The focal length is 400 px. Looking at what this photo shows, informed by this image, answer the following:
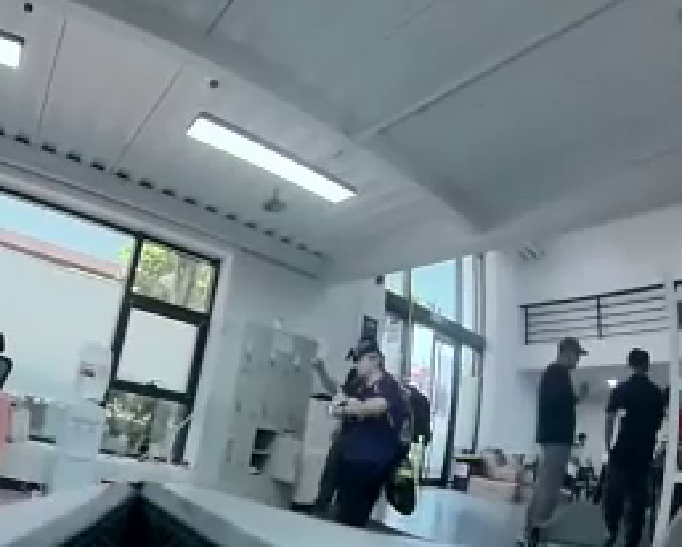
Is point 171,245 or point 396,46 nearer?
point 396,46

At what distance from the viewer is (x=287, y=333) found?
402.2 centimetres

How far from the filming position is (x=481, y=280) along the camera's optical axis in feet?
22.664

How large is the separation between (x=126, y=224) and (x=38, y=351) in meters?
1.567

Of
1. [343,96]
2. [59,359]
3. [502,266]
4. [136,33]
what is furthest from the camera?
[502,266]

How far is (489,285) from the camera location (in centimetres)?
668.0

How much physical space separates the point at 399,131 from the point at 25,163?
2998 mm

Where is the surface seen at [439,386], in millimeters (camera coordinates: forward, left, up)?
(6267, -1491, -1608)

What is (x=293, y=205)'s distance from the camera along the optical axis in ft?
12.650

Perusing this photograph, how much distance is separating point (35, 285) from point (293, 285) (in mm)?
2864

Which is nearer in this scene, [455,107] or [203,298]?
[455,107]

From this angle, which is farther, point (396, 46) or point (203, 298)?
point (203, 298)

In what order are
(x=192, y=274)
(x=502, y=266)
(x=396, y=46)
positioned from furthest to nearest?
(x=502, y=266)
(x=192, y=274)
(x=396, y=46)

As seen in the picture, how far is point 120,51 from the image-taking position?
195.5 cm

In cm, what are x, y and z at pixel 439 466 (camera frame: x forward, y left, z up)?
(603.9, -159.3, -273.3)

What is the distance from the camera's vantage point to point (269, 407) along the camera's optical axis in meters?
3.729

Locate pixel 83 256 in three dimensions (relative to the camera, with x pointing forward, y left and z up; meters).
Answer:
(3.277, 2.394, 0.191)

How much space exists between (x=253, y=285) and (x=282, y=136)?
6.445ft

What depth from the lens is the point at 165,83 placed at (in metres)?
2.257

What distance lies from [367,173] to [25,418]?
3.518 m

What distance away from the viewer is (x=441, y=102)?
2.556 metres

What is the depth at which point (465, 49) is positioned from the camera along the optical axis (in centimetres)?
216.2

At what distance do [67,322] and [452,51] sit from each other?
360.9cm
